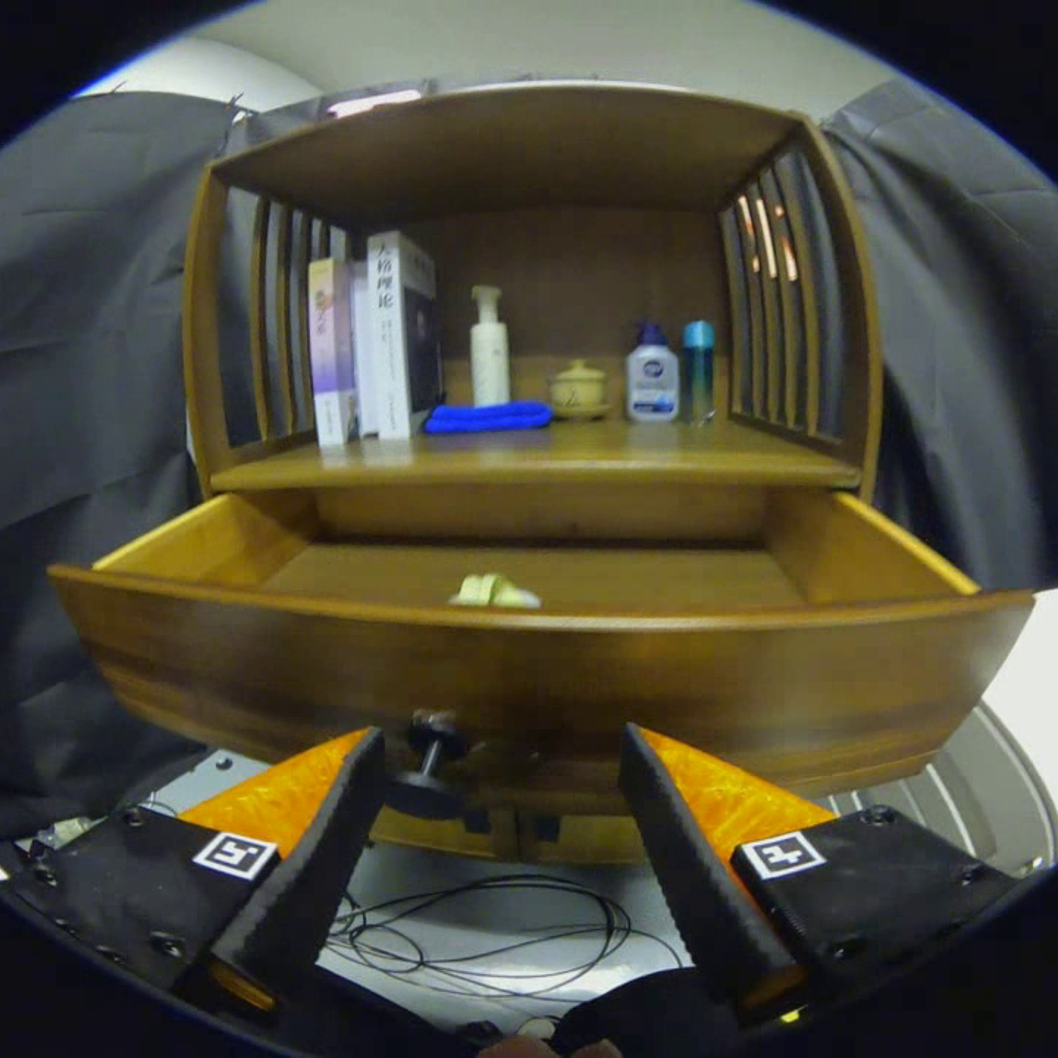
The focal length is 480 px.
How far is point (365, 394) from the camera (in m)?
0.499
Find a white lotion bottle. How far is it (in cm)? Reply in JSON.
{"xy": [485, 332], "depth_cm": 50.8}
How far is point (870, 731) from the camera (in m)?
0.139
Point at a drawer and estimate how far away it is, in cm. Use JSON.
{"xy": [754, 622], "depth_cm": 12.9}
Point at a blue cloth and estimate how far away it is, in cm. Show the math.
Position in the image: (498, 416)
Edges: (426, 421), (552, 414)
Size in pixels = sqrt((552 - 426)**2 + (421 - 414)**2) = 126 px
Physical size ~ 13.5 cm
Distance from the camera = focal length * physical size / size in pixels = 480 * 13.5 / 126 = 51.4 cm
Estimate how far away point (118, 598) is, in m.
0.173
